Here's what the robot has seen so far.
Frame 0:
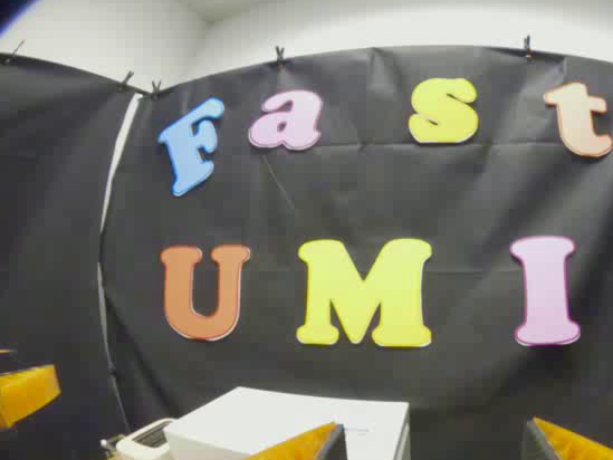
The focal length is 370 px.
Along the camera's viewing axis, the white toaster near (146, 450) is 0.552 metres out.
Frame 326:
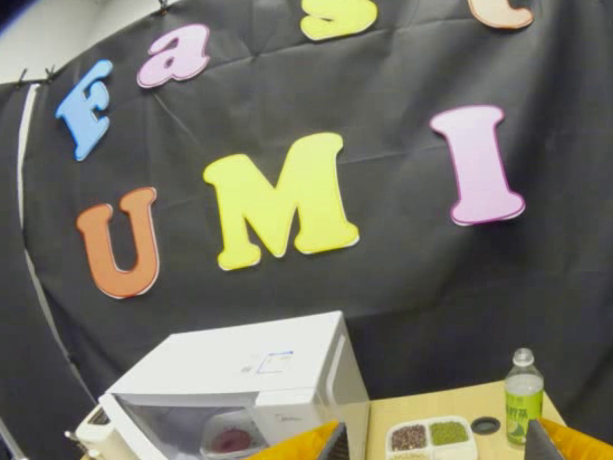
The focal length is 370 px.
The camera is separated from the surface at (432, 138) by 0.738 metres.
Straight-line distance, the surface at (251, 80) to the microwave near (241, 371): 0.751 metres.
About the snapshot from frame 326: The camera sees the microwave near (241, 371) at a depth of 0.496 metres.
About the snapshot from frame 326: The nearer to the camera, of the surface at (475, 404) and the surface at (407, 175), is the surface at (475, 404).
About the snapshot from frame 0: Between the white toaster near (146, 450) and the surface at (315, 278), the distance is 0.643 metres.
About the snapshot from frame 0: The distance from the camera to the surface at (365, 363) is 0.828 metres.
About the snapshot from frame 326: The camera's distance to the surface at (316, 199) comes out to 0.820 metres.
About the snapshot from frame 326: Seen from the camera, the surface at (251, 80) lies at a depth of 0.846 metres.
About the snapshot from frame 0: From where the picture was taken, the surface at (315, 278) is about 0.938 metres away.
